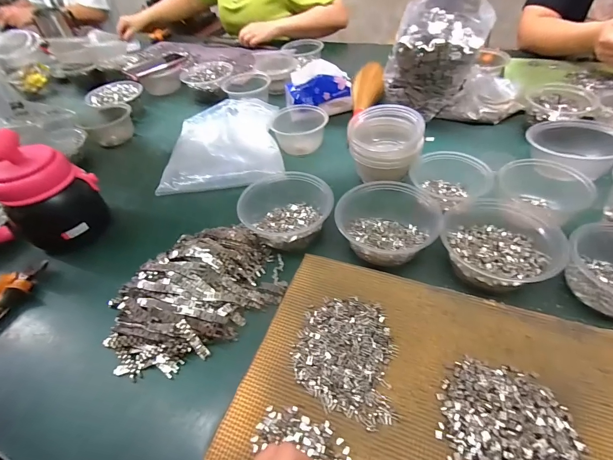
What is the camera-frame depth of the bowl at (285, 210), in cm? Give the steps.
Opposite edges: (236, 207), (333, 207)
True size across the line of sight ≈ 14.7 cm
Size in the image = 333 − 236 = 97 px
Focal length ≈ 320 px
Depth = focal length × true size ÷ size in the image = 320 × 14.7 ÷ 97 = 48.5 cm
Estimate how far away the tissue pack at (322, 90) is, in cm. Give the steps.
Opposite edges: (285, 87), (351, 87)
True size across the line of sight ≈ 14.8 cm
Size in the image = 351 − 285 = 66 px
Depth = focal length × true size ÷ size in the image = 320 × 14.8 ÷ 66 = 71.8 cm
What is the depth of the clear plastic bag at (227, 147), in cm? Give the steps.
Opposite edges: (163, 170), (284, 170)
True size across the line of sight ≈ 24.9 cm
Size in the image = 284 − 163 = 121 px
Depth = focal length × true size ÷ size in the image = 320 × 24.9 ÷ 121 = 65.9 cm
